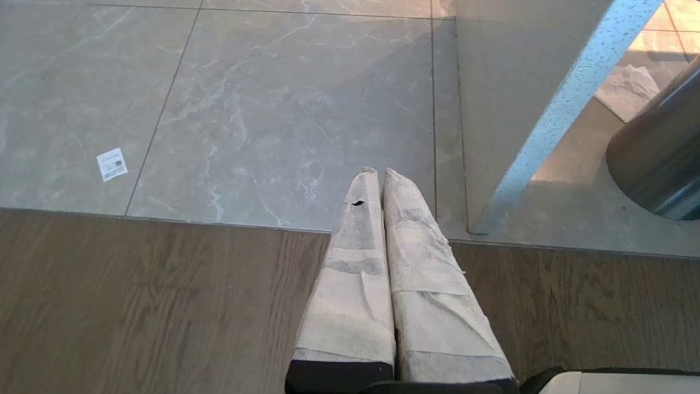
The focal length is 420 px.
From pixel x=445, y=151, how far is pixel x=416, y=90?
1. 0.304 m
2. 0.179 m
2.
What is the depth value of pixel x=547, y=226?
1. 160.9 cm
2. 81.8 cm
2.
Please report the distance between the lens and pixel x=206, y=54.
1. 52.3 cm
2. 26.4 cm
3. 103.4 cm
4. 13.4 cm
3.
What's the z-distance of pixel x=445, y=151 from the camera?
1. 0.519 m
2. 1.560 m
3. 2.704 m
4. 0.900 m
4.
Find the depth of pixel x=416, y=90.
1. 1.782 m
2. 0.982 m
2.
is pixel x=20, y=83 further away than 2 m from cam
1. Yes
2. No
2.
